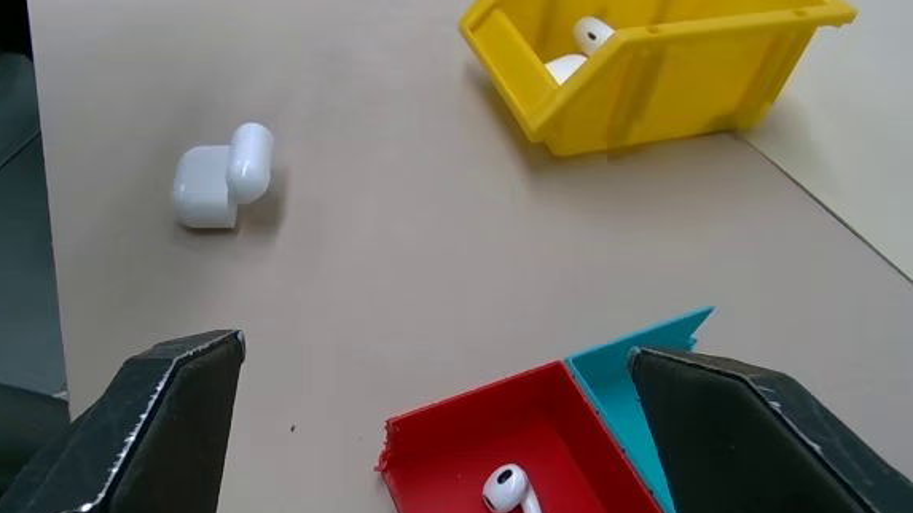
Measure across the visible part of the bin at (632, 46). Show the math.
Physical size ≈ 18.0 cm
Endpoints: (470, 46), (807, 46)
Size in the image = 807 - 470 = 337 px
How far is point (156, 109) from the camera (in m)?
0.368
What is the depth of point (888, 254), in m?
0.308
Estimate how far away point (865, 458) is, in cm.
6.4
